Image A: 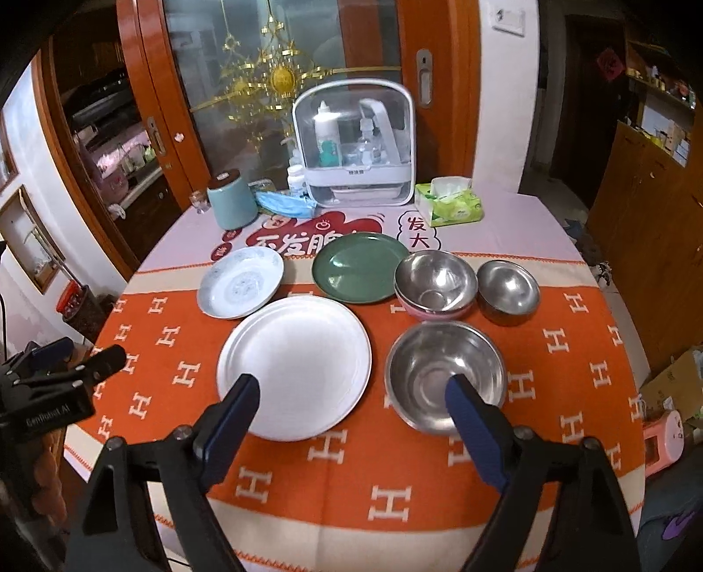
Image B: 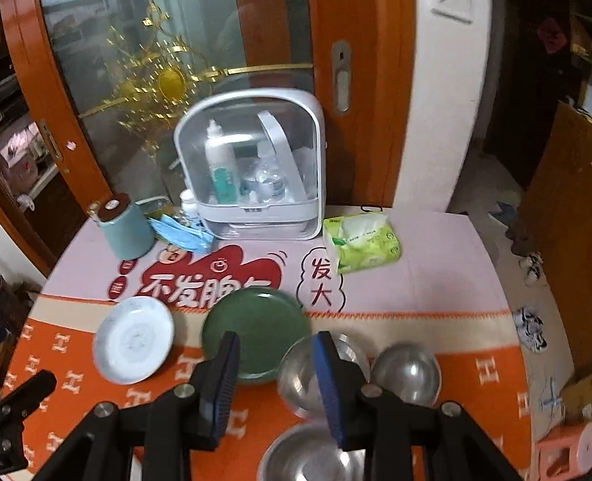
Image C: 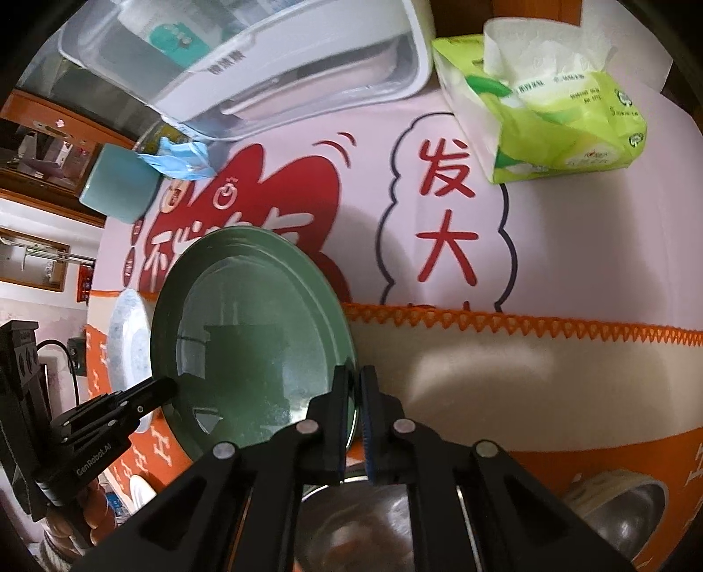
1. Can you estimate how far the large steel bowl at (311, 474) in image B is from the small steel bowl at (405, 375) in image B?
0.196 metres
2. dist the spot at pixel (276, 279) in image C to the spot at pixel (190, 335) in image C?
0.086 metres
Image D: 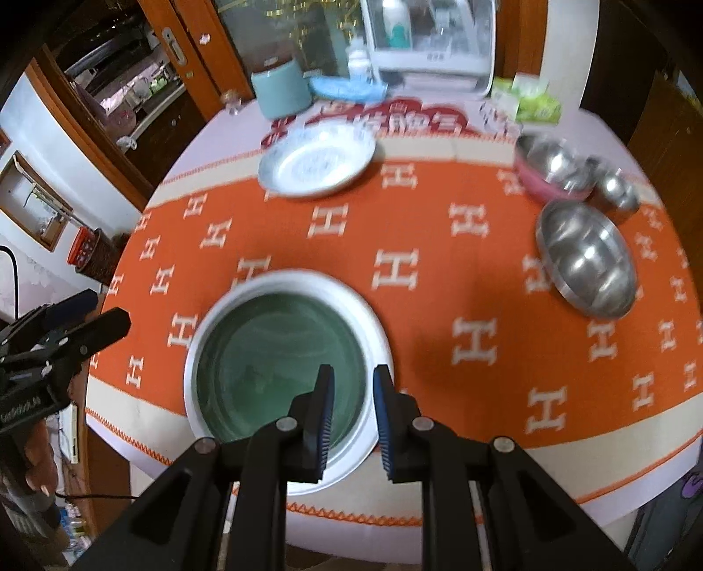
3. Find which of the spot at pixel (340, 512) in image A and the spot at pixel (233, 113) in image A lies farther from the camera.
the spot at pixel (233, 113) in image A
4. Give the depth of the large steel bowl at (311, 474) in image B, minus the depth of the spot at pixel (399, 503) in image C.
0.143 metres
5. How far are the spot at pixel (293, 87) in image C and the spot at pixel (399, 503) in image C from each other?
0.305 metres
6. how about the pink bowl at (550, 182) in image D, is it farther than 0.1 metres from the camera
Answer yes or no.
yes
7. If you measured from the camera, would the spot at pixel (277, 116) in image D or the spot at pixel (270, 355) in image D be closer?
the spot at pixel (270, 355) in image D
